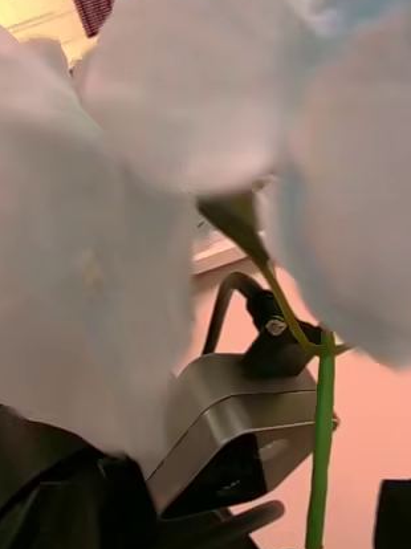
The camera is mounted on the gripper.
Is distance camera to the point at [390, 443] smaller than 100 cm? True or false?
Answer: True
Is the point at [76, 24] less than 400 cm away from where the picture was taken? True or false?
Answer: True
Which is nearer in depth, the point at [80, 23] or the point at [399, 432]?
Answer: The point at [399, 432]
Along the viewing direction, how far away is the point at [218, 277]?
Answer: 65.4 cm
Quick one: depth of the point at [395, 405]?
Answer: 43.8 cm
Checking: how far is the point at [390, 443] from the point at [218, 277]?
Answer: 30.2 cm
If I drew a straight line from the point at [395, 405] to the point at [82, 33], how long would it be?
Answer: 171.1 cm
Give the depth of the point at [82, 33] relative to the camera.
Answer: 174.6 cm
